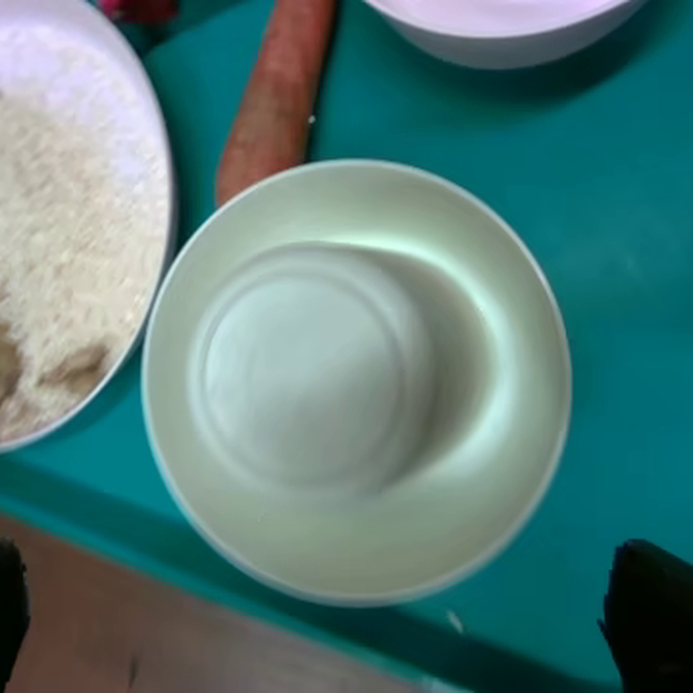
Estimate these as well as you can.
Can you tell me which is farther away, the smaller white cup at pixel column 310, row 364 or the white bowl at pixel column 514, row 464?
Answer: the white bowl
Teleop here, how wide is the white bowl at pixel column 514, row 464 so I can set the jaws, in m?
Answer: about 0.116 m
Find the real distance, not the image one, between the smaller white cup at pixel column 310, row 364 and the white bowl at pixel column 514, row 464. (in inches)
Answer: about 2.6 in
